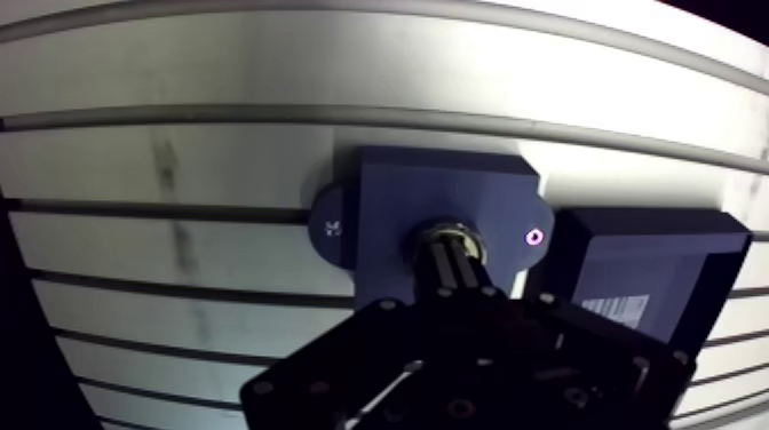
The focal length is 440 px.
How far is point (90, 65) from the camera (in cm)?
16.8
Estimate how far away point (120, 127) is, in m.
0.183
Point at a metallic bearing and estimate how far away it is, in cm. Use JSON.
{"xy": [454, 235], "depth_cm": 17.7}
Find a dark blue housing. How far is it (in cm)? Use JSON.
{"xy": [383, 206], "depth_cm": 17.8}
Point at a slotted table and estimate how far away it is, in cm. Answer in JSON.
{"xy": [229, 70], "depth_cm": 17.4}
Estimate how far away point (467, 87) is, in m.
0.179
